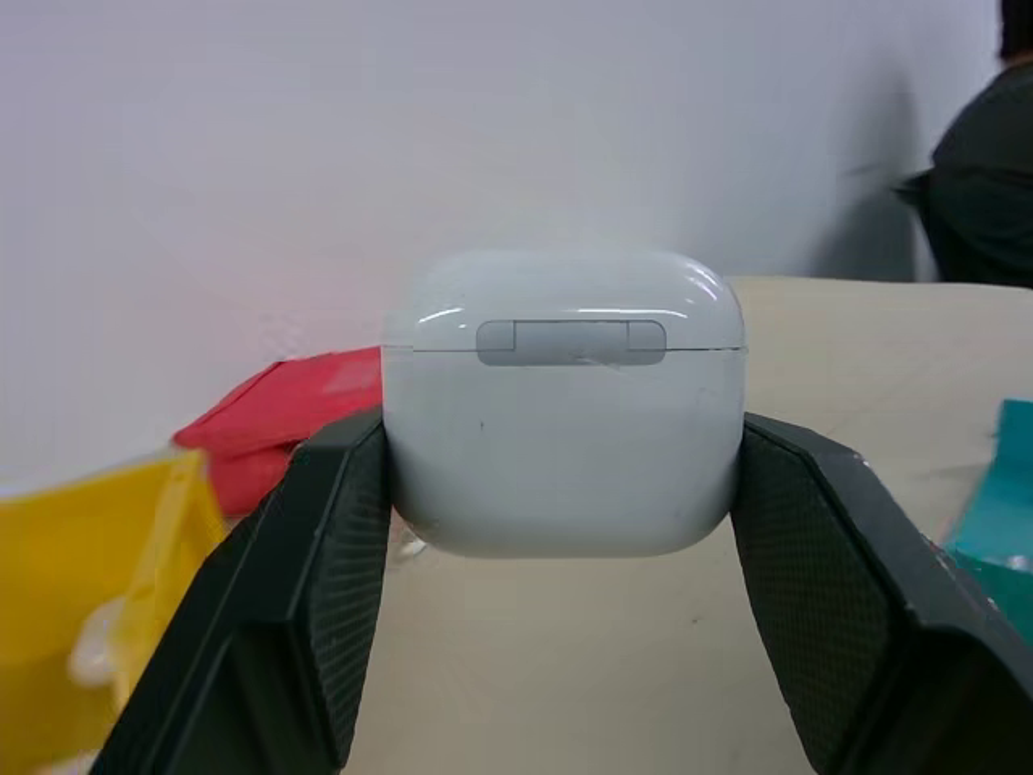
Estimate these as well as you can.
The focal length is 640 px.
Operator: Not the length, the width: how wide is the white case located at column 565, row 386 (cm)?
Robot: 5.0 cm
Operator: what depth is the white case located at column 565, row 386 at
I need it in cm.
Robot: 8.6 cm
